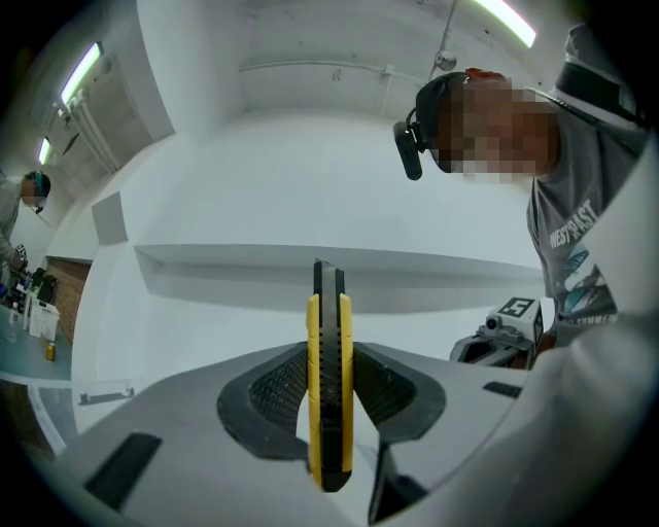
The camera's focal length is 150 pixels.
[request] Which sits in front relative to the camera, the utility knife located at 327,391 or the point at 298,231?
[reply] The utility knife located at 327,391.
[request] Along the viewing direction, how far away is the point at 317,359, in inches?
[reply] 3.5 in.
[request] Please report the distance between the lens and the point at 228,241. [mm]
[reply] 386 mm.
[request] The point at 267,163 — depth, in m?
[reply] 0.556 m.
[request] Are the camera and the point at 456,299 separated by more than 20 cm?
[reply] Yes.
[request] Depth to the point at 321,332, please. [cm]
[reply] 9.3 cm.
